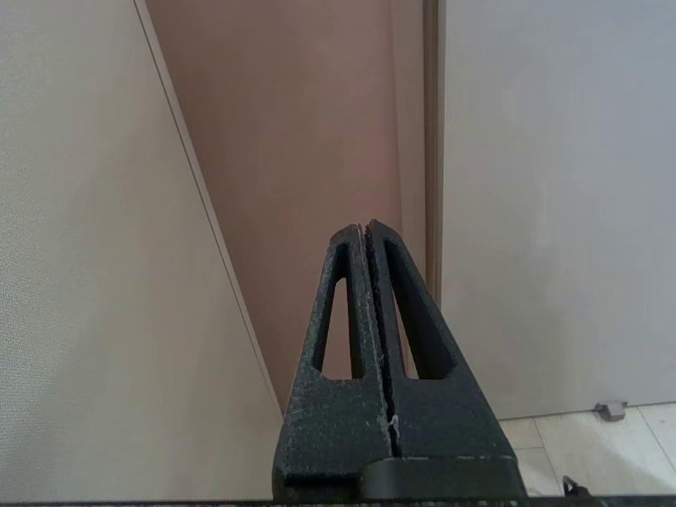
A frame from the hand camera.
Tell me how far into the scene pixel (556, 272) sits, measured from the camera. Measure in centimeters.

66.3 centimeters

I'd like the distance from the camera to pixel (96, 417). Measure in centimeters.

26.7 centimeters

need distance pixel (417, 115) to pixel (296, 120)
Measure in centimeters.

15.0 centimeters

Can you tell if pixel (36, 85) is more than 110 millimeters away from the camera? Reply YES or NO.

YES

